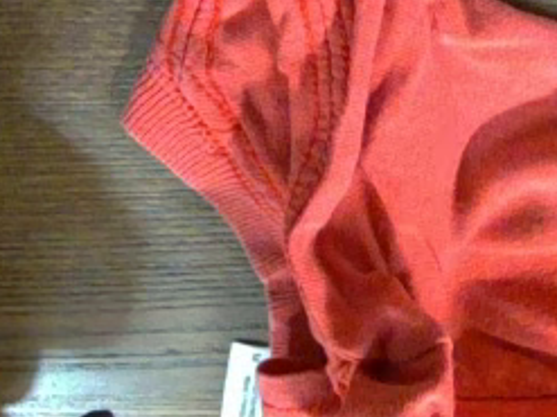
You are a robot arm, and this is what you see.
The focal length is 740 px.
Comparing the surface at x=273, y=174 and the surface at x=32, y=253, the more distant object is the surface at x=32, y=253.
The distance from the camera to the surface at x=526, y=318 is one hundred seventy-four millimetres.
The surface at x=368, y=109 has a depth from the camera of one hundred fifty-six millimetres.
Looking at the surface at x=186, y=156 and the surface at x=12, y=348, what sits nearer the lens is the surface at x=186, y=156.
